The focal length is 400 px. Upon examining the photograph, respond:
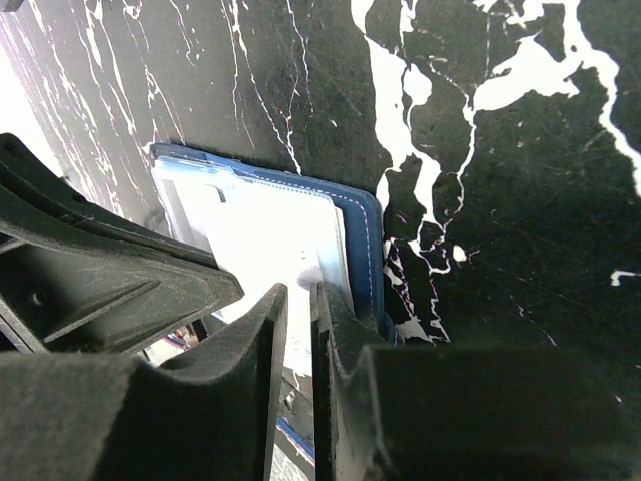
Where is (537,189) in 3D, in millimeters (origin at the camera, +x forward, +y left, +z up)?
(81, -45, 11)

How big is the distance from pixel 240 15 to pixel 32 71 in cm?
38.7

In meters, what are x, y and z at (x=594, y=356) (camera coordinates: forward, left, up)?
(0.088, -0.062, -0.025)

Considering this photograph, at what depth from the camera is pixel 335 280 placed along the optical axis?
0.456ft

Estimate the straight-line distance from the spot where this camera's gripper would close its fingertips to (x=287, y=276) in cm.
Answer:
1.2

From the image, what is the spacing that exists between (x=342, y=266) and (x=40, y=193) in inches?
5.08

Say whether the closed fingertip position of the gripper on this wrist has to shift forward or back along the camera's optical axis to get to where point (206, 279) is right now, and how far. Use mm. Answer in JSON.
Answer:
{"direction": "forward", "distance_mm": 25}

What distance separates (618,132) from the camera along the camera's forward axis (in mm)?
66

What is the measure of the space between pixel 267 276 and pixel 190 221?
0.199ft

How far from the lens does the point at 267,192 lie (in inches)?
5.68

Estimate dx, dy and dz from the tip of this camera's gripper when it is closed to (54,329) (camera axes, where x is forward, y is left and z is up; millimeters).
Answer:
(10, 101, -18)

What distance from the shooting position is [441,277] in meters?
0.11

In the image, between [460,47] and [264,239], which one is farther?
[264,239]

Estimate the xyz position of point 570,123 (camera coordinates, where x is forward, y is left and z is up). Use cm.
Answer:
(7.1, -4.5, 2.2)

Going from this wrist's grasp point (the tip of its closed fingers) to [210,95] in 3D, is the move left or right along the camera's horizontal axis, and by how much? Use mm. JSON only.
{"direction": "left", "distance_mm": 37}

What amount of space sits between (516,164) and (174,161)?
0.16 metres

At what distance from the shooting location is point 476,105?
8.2 centimetres

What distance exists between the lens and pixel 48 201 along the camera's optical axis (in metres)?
0.16

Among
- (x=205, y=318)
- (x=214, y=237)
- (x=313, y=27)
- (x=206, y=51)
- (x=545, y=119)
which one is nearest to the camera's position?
(x=545, y=119)

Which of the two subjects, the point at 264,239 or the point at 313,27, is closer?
the point at 313,27

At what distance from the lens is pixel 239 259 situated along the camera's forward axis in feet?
0.58

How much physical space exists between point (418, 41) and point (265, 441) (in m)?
0.09

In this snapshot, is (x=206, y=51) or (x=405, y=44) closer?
(x=405, y=44)

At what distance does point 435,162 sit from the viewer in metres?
0.10

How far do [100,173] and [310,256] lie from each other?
0.32 m

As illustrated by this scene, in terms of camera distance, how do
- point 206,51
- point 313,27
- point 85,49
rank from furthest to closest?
point 85,49
point 206,51
point 313,27

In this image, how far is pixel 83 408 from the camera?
3.0 centimetres
